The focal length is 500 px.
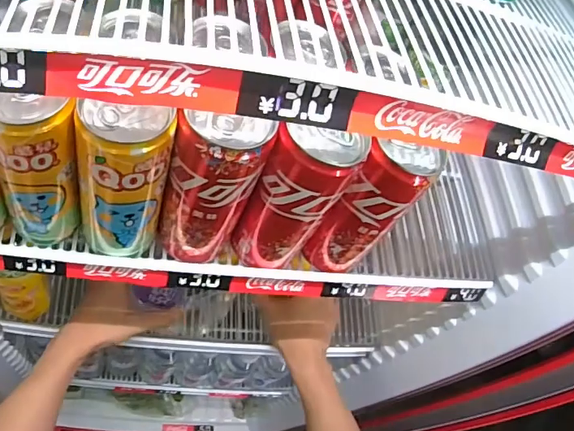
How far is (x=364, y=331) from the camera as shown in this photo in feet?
2.204

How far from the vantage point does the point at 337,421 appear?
53.8cm

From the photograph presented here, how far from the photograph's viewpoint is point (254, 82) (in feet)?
0.641

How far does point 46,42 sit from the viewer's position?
6.28 inches

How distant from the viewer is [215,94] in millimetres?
193

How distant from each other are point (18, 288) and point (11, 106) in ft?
0.952

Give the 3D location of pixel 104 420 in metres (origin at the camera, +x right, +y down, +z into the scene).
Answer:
(-0.416, 0.498, 1.071)

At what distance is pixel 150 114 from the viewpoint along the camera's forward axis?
253 millimetres

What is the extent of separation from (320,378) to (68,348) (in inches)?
11.20

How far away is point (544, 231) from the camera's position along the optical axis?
1.320ft

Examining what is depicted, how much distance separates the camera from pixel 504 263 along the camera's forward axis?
0.447 meters

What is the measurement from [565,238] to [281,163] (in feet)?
0.874

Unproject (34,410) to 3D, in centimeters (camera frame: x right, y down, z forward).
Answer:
(-22.7, 18.7, 39.8)

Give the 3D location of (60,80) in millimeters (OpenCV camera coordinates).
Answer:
(-86, -53, 173)

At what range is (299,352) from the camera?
565 mm
